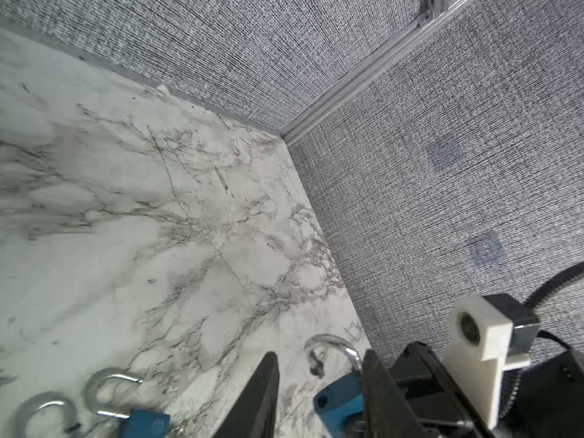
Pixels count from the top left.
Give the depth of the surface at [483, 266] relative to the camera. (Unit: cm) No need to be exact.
53 centimeters.
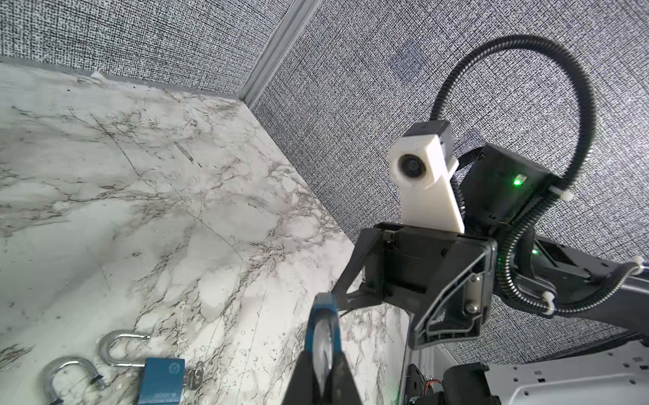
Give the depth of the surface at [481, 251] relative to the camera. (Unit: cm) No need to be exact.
17 centimeters.
